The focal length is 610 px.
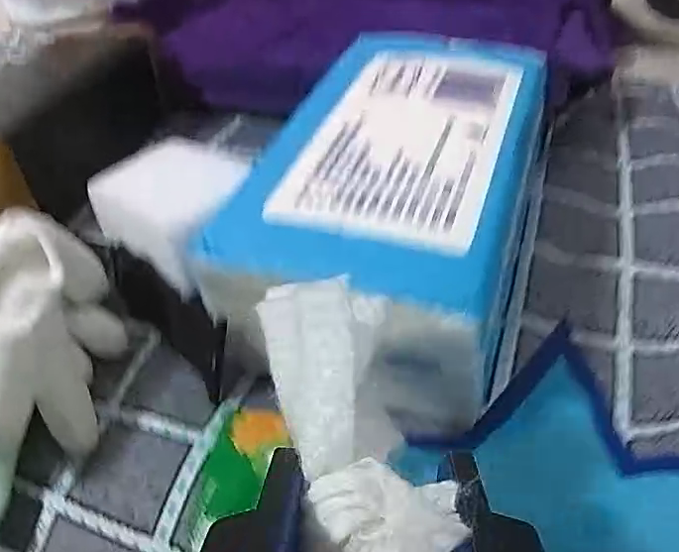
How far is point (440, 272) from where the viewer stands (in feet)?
0.533

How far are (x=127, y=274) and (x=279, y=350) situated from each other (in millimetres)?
131

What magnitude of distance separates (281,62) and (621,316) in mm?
212

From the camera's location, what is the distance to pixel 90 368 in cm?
21.2

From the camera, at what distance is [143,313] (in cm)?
23.7

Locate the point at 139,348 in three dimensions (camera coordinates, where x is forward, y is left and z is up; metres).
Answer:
(0.225, 0.077, -0.027)

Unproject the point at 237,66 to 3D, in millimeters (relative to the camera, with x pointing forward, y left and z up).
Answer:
(321, 57, 115)

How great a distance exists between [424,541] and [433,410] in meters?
0.094

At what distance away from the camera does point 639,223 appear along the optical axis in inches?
9.68

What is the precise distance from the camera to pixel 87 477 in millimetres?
186

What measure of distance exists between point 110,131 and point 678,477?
0.305 metres

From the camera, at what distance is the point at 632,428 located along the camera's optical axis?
0.177m

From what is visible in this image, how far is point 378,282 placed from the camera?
0.162 m

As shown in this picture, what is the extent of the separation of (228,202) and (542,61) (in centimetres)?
15.1

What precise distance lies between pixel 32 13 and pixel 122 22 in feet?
0.708

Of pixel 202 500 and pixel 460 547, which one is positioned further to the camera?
pixel 202 500

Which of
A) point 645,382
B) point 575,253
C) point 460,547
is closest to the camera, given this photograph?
point 460,547

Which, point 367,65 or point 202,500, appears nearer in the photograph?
point 202,500

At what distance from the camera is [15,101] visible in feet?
0.882

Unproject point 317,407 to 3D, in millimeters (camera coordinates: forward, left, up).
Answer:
(126, 5, -27)

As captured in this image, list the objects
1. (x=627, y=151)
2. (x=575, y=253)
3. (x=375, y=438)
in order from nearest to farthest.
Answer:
(x=375, y=438), (x=575, y=253), (x=627, y=151)

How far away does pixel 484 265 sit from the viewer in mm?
165

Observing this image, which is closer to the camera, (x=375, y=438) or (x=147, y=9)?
(x=375, y=438)
